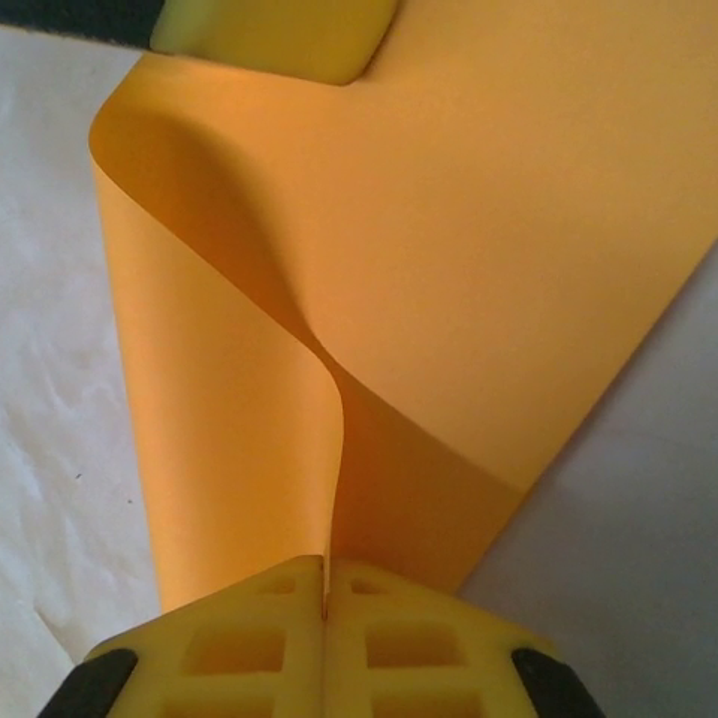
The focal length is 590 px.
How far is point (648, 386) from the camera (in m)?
0.07
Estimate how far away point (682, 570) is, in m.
0.07
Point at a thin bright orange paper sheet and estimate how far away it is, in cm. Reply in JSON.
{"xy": [385, 283], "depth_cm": 9.0}
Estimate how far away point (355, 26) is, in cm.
8.0
